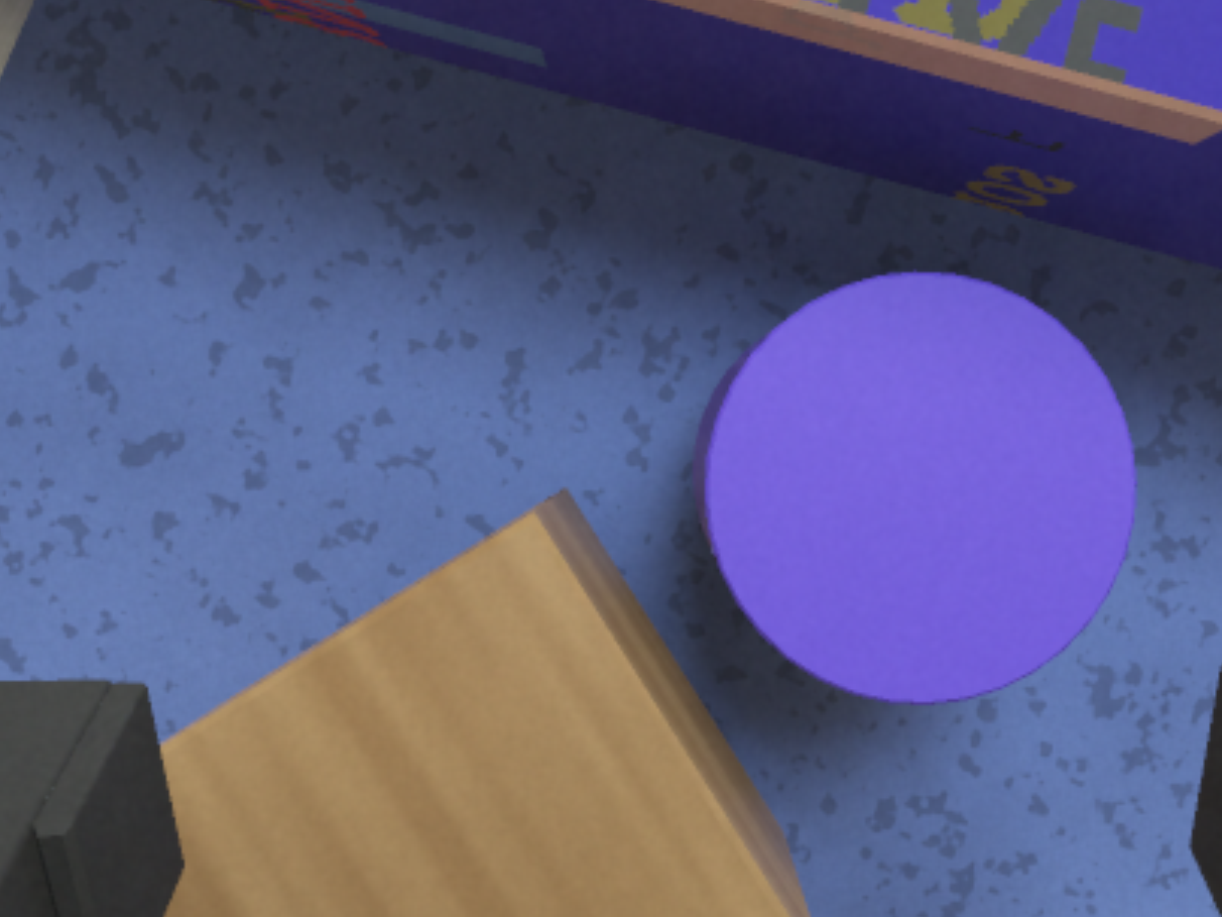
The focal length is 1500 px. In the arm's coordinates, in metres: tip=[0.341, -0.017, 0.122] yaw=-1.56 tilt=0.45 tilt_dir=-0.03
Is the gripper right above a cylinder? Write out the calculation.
Cylinder: pixel (918, 488)
Spot straight below the gripper: (671, 602)
Error right in the picture ≈ 0.023 m
Error up in the picture ≈ 0.016 m
Picture right, in the arm's axes = (cos(yaw), sin(yaw)) = (cos(-1.56), sin(-1.56)) = (0.011, -1.000)
Picture up, in the arm's axes = (-sin(yaw), cos(yaw)) = (1.000, 0.011)
Move = error right · picture right + error up · picture up = 0.023 · (0.011, -1.000) + 0.016 · (1.000, 0.011) = (0.016, -0.023) m
Goal = tip + move = (0.341, -0.017) + (0.016, -0.023) = (0.357, -0.040) m
Length of the move = √(0.016² + (-0.023)²) = 0.028 m
Lined up (within 0.02 m)? 0.028 ≥ 0.02, so no
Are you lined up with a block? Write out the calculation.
Block: pixel (470, 885)
Spot straight below the gripper: (671, 602)
Error right in the picture ≈ -0.019 m
Error up in the picture ≈ -0.019 m
Picture right, in the arm's axes = (cos(yaw), sin(yaw)) = (cos(-1.56), sin(-1.56)) = (0.011, -1.000)
Picture up, in the arm's axes = (-sin(yaw), cos(yaw)) = (1.000, 0.011)
Move = error right · picture right + error up · picture up = -0.019 · (0.011, -1.000) + (-0.019) · (1.000, 0.011) = (-0.019, 0.019) m
Goal = tip + move = (0.341, -0.017) + (-0.019, 0.019) = (0.322, 0.002) m
Length of the move = √((-0.019)² + 0.019²) = 0.027 m
Lined up (within 0.02 m)? 0.027 ≥ 0.02, so no
